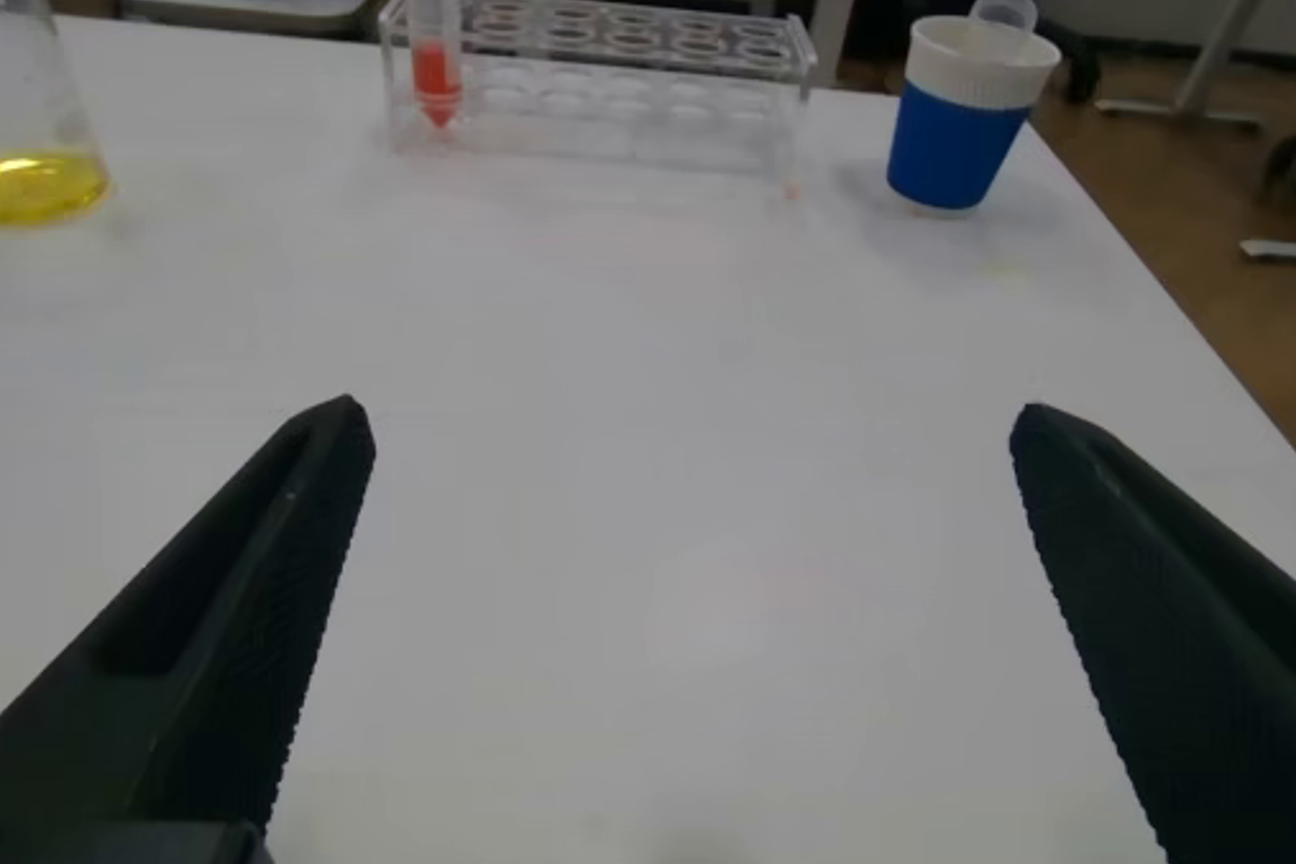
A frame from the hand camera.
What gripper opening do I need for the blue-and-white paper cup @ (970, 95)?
roughly 6.3 cm
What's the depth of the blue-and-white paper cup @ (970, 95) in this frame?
roughly 43.1 cm
